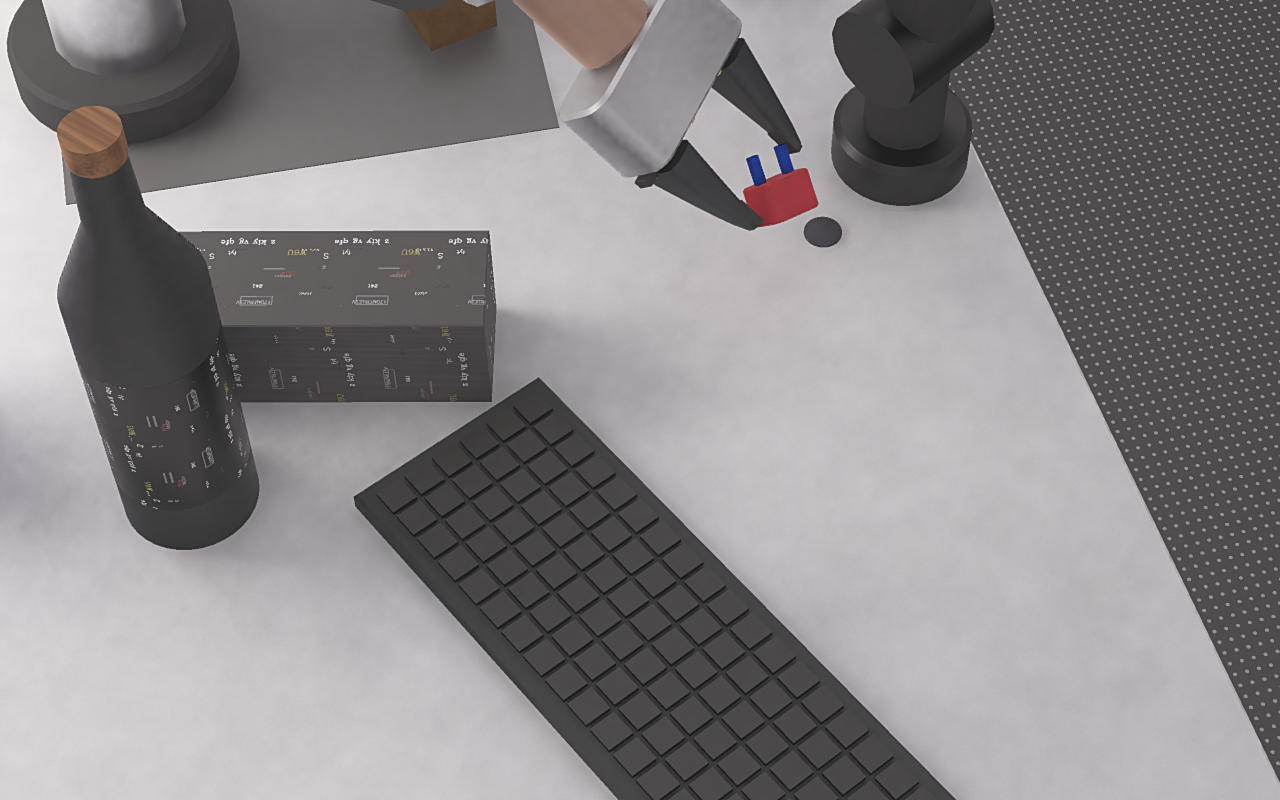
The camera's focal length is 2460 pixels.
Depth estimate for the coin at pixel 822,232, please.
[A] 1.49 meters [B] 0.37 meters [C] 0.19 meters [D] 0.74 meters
[A] 1.49 meters
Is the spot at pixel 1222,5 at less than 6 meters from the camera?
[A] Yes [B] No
[A] Yes
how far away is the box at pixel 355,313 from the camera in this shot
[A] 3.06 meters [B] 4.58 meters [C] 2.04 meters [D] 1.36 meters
[D] 1.36 meters
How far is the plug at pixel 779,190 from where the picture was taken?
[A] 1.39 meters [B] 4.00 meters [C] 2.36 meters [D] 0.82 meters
[A] 1.39 meters
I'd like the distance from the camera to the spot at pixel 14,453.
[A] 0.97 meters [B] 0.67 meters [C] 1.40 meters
[C] 1.40 meters
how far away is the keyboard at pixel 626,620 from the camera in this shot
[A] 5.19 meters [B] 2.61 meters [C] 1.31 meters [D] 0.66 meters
[C] 1.31 meters
